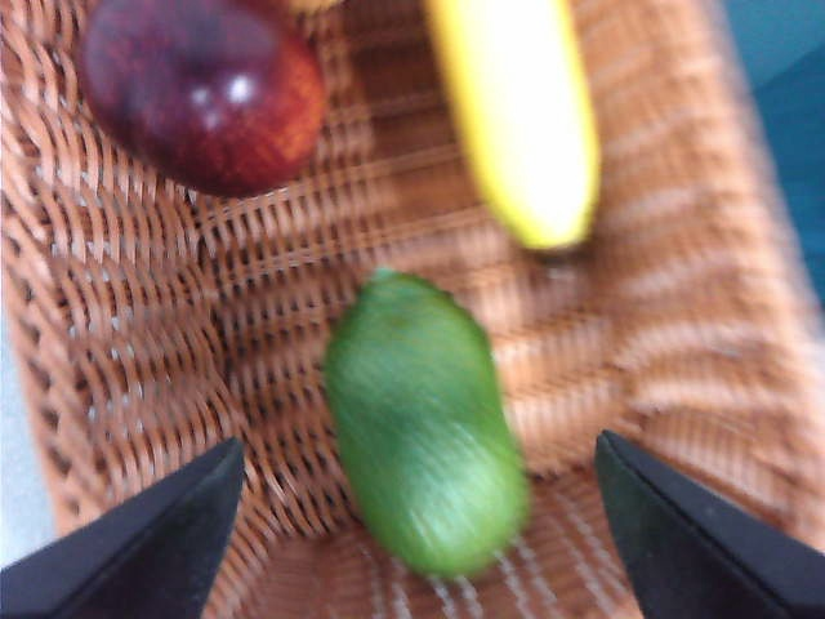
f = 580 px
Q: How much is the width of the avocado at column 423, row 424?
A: About 0.047 meters across.
